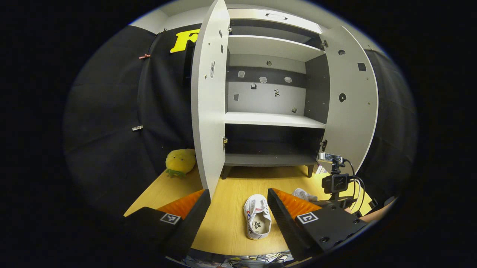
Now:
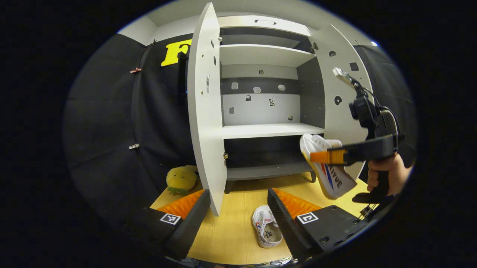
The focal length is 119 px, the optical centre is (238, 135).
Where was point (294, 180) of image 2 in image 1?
[290, 172]
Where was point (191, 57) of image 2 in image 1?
[197, 44]
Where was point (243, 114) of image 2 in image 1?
[247, 102]
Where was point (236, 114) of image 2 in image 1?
[240, 101]
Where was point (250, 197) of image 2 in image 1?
[246, 184]
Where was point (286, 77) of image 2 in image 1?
[293, 70]
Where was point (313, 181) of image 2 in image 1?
[309, 176]
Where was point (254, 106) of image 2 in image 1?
[259, 95]
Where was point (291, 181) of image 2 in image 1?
[288, 173]
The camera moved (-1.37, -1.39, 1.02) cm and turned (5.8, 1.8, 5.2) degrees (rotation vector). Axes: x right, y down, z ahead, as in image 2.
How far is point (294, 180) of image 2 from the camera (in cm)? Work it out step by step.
Match in image 1: (290, 172)
Lens distortion: too large to triangulate
Depth ≈ 57.8 cm
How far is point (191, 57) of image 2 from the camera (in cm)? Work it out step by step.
Match in image 1: (197, 44)
Lens distortion: too large to triangulate
Depth ≈ 15.8 cm
